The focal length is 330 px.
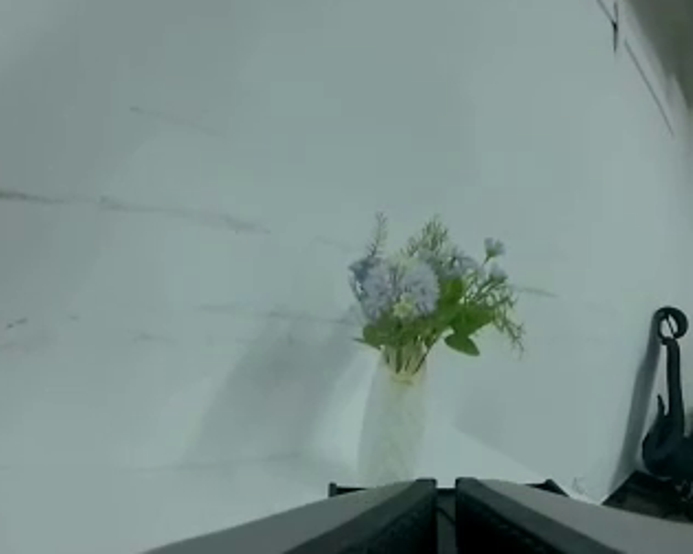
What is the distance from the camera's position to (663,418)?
106.6 cm

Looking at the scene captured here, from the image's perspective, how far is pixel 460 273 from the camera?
0.938 feet

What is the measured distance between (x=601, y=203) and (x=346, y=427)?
916 millimetres

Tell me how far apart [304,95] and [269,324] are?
28.3 centimetres

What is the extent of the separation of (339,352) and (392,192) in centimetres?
23.7

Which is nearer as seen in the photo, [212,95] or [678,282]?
[212,95]

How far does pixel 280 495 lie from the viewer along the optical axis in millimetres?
343

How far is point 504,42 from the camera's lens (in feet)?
1.83

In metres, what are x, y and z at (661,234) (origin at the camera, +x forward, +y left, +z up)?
(1.094, -1.403, 0.256)

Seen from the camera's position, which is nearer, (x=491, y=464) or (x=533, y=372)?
(x=491, y=464)

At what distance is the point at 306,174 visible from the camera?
42.1 cm

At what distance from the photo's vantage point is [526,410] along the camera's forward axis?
0.68 m

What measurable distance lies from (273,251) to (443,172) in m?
0.29

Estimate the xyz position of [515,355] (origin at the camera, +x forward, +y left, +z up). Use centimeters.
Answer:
(63.6, -35.9, -16.6)

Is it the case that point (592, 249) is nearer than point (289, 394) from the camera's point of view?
No

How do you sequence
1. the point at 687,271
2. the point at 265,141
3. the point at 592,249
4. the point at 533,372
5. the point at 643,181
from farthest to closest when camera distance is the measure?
the point at 687,271, the point at 643,181, the point at 592,249, the point at 533,372, the point at 265,141

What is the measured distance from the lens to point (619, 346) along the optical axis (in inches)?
37.28

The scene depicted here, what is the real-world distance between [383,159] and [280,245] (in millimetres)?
187

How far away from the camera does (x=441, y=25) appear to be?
48.9 cm

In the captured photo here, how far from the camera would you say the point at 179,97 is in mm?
352

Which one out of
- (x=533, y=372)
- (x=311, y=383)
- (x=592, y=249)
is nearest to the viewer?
(x=311, y=383)

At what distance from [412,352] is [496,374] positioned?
40.5 cm

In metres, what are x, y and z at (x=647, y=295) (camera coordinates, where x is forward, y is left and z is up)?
(1.062, -1.287, -0.042)
